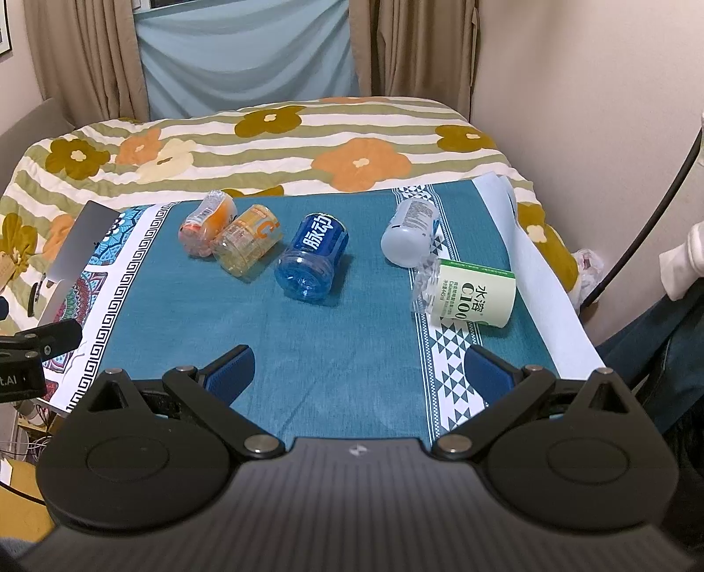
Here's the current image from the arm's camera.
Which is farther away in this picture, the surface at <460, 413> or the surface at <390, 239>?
the surface at <390, 239>

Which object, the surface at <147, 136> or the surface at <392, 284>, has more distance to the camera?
the surface at <147, 136>

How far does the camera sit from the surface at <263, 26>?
47.6 inches

